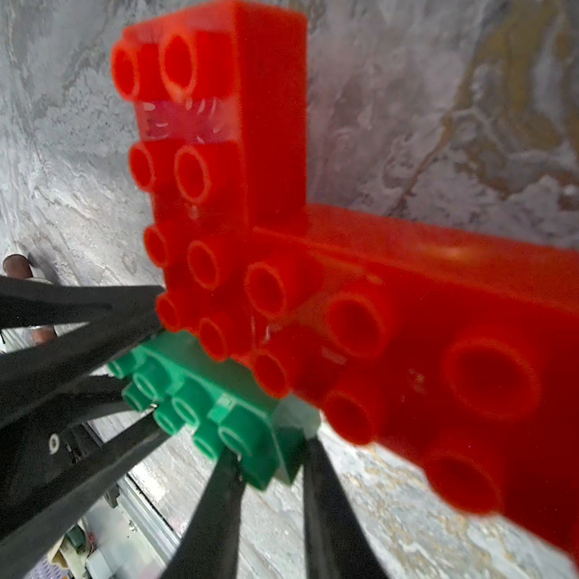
Operator: Tell me the horizontal and vertical moves to align the end effector with the projecting green oblong brick at pixel x=193, y=402. Round it.
Robot: 2 cm to the left; 1 cm up.
